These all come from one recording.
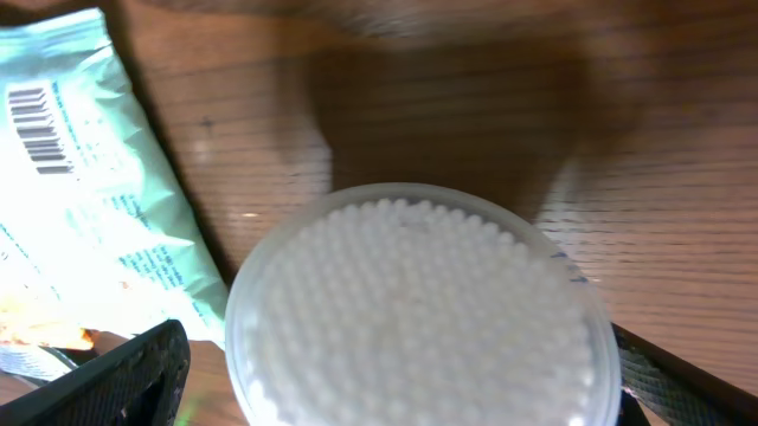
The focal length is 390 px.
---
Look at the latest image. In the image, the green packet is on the left.
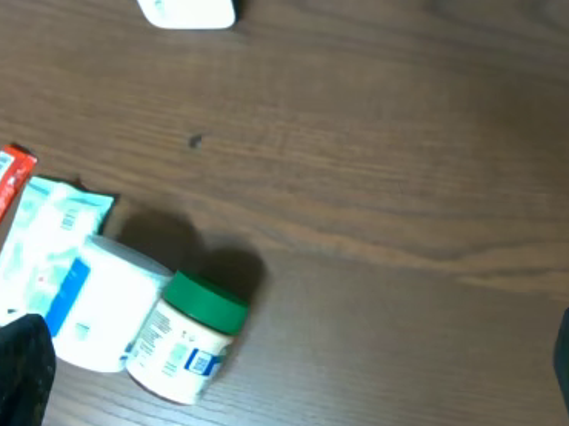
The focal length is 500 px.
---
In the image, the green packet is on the left.
